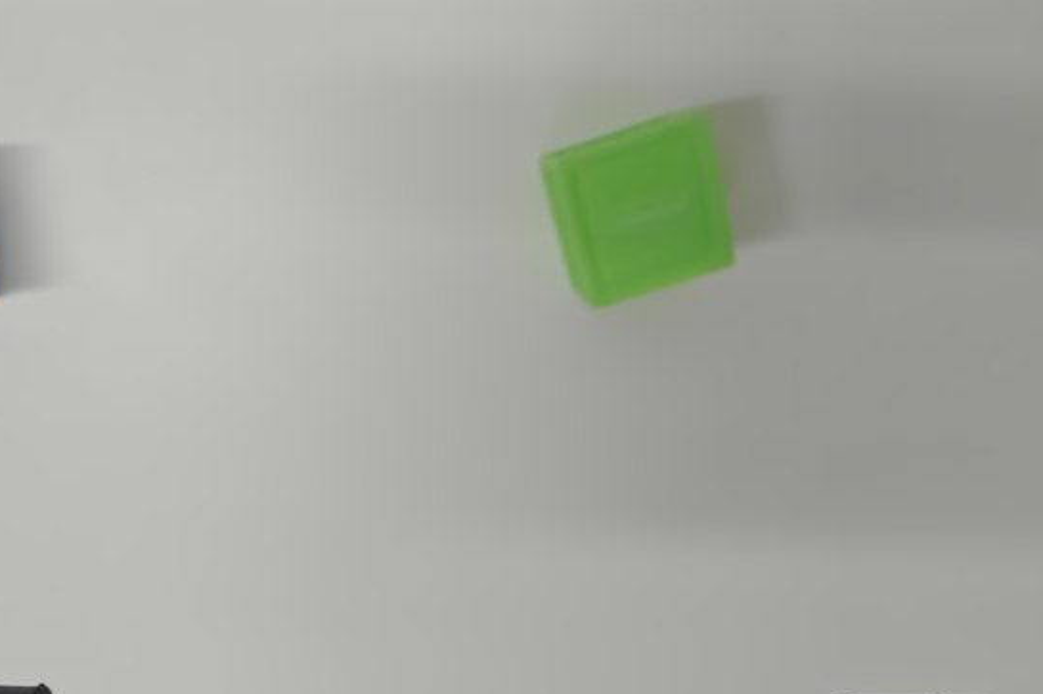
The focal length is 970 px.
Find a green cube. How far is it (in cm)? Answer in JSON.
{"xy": [636, 192], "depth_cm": 34.1}
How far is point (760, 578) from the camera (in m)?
0.439
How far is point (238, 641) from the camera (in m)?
0.445
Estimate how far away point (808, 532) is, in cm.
43.2
